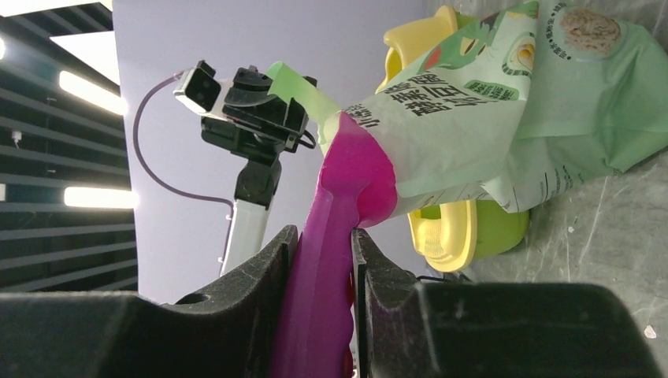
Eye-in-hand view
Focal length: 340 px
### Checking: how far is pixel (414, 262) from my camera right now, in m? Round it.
I'd say 0.96 metres.

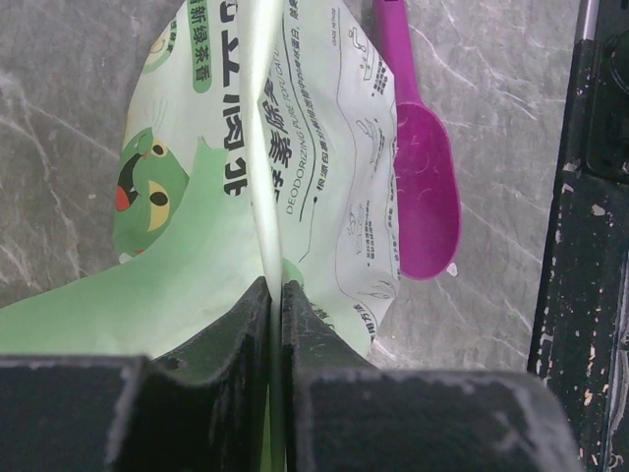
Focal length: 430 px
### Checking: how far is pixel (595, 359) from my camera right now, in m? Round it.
I'd say 0.34 metres.

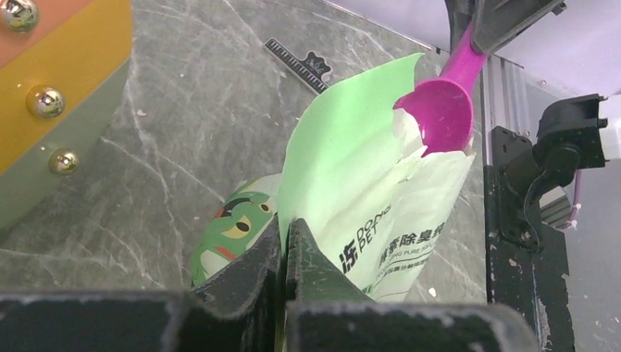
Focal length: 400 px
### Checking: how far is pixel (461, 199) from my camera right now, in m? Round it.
I'd say 0.54 metres.

